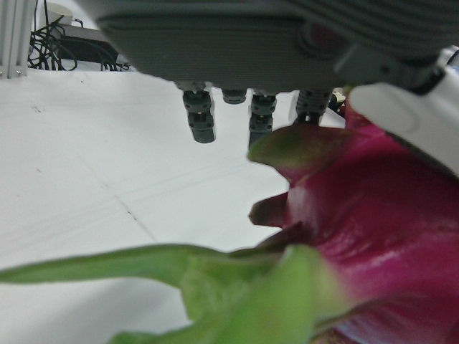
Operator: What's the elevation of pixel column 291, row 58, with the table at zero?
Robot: Measured up from the table, pixel column 291, row 58 is at 34.8 cm.
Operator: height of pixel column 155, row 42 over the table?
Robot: Pixel column 155, row 42 is 33.6 cm above the table.
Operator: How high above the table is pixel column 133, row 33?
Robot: Relative to the table, the height of pixel column 133, row 33 is 33.6 cm.
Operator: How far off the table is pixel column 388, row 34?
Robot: Pixel column 388, row 34 is 36.4 cm above the table.
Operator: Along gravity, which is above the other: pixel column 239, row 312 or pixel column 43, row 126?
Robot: Of pixel column 239, row 312 and pixel column 43, row 126, pixel column 239, row 312 is higher.
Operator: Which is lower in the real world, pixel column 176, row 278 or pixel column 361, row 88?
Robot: Of pixel column 176, row 278 and pixel column 361, row 88, pixel column 176, row 278 is lower.
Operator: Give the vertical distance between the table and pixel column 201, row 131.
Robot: Relative to the table, the height of pixel column 201, row 131 is 26.4 cm.
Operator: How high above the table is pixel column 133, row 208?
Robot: Pixel column 133, row 208 is 0.0 cm above the table.
